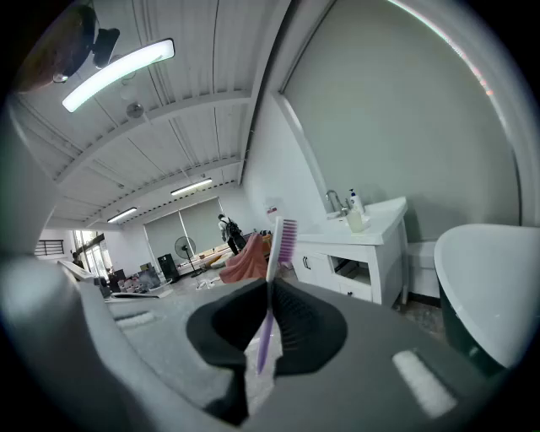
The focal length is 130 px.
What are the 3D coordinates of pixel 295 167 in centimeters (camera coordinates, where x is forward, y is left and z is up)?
(147.8, -29.1, 57.8)

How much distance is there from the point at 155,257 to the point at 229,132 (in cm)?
457.2

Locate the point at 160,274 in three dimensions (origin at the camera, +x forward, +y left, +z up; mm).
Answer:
(3335, 3809, -2044)

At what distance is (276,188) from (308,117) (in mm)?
1196

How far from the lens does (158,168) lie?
2.13 meters

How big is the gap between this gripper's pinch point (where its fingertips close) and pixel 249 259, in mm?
1466

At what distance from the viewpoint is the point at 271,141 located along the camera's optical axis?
1754 millimetres

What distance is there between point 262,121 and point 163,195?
352.9 cm

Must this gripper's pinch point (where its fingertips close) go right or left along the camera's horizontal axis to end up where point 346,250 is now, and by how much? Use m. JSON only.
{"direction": "right", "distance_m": 0.396}

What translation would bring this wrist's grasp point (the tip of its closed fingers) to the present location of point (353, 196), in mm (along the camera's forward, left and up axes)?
(765, -626, 198)

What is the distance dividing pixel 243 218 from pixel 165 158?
2932 millimetres

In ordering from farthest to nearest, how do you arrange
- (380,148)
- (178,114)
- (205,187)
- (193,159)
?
(205,187) → (193,159) → (178,114) → (380,148)

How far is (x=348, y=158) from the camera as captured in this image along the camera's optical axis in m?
0.98

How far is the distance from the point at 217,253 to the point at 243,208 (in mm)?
1778

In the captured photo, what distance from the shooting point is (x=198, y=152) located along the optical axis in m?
2.33

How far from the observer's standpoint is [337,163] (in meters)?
1.10

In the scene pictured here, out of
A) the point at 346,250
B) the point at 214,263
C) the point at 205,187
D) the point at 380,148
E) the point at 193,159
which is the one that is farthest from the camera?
the point at 205,187

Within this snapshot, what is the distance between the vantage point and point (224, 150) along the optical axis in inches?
104.78

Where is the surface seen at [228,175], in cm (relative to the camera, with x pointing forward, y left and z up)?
(378.5, 135.8, 125.7)

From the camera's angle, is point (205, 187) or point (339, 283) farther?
point (205, 187)

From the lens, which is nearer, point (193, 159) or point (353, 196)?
point (353, 196)

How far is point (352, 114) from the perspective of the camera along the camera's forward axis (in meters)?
0.78

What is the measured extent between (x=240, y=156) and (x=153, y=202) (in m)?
3.12

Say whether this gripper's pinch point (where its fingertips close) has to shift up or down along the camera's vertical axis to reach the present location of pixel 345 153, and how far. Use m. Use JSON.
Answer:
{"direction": "up", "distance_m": 0.610}

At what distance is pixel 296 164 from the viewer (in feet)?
4.72

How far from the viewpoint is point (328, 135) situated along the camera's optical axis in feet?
3.50
